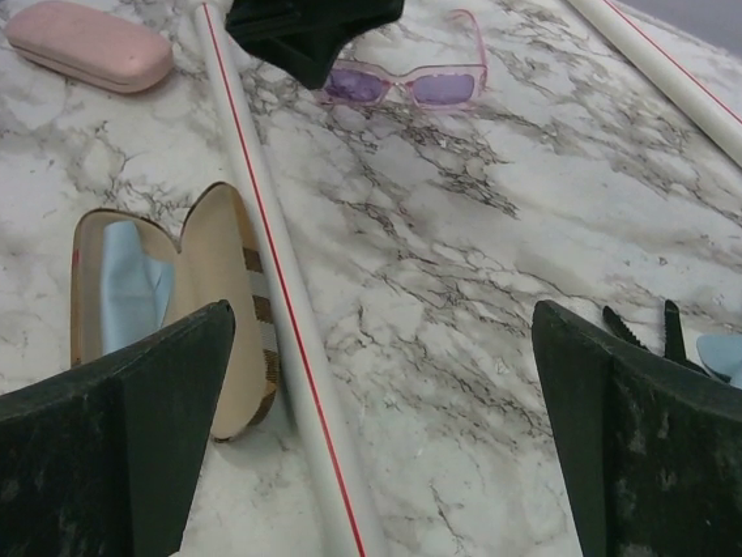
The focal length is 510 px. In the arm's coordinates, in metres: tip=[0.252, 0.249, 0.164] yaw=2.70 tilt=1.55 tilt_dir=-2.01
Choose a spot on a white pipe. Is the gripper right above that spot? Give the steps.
White pipe: pixel (353, 531)
Where the gripper would land: (378, 467)
Offset right in the image ≈ -0.011 m
Offset up in the image ≈ -0.035 m
Image right, in the arm's axes = (cos(yaw), sin(yaw)) = (cos(2.70), sin(2.70)) = (-0.904, 0.427)
Image up, in the arm's axes = (-sin(yaw), cos(yaw)) = (-0.427, -0.904)
Move = offset right × image right + offset up × image up = -0.011 × (-0.904, 0.427) + (-0.035) × (-0.427, -0.904) = (0.025, 0.027) m
New position = tip + move = (0.252, 0.249) + (0.025, 0.027) = (0.277, 0.276) m
Distance to move = √(0.025² + 0.027²) = 0.037 m
Lined up (within 0.02 m)? 0.037 ≥ 0.02, so no
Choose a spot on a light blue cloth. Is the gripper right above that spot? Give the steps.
Light blue cloth: pixel (136, 281)
Where the gripper would land: (378, 467)
Offset right in the image ≈ -0.146 m
Offset up in the image ≈ 0.096 m
Image right, in the arm's axes = (cos(yaw), sin(yaw)) = (cos(2.70), sin(2.70)) = (-0.904, 0.427)
Image up, in the arm's axes = (-sin(yaw), cos(yaw)) = (-0.427, -0.904)
Move = offset right × image right + offset up × image up = -0.146 × (-0.904, 0.427) + 0.096 × (-0.427, -0.904) = (0.091, -0.149) m
New position = tip + move = (0.252, 0.249) + (0.091, -0.149) = (0.343, 0.100) m
Distance to move = √(0.091² + (-0.149)²) = 0.175 m
Lined up (within 0.02 m)? 0.175 ≥ 0.02, so no
